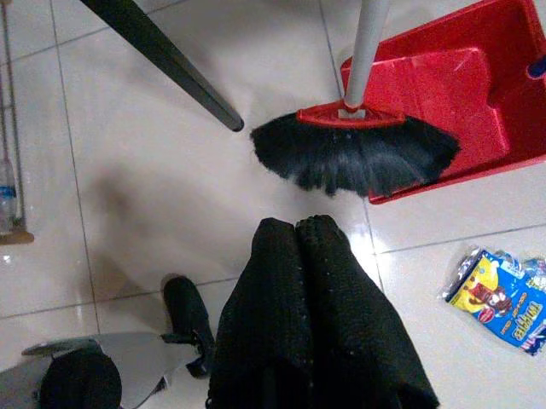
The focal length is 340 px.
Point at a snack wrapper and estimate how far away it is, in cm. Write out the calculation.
Location: (504, 298)
Endpoints: (485, 326), (526, 258)
Apparent size = sqrt((526 - 485)**2 + (326 - 258)**2) = 79 px
Real size ~ 12.7 cm
Depth = focal length * real size / apparent size = 340 * 12.7 / 79 = 54.7 cm
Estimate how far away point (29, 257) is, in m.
0.715
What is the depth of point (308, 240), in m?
0.074
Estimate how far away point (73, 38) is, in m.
0.705
